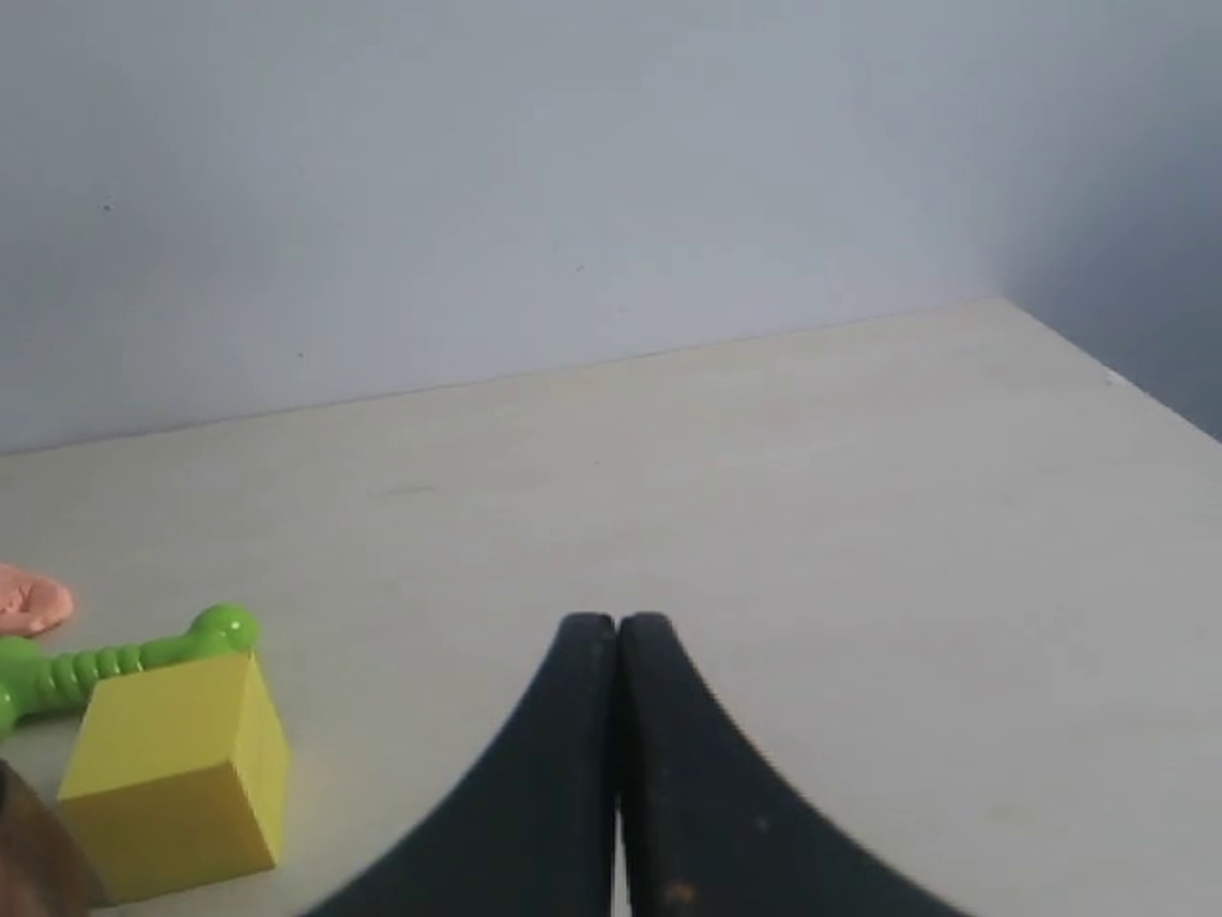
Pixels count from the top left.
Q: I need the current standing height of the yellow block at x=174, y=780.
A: about 5.9 cm
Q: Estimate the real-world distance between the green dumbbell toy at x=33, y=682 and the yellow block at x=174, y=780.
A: about 15.6 cm
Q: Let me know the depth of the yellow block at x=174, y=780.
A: about 33.5 cm
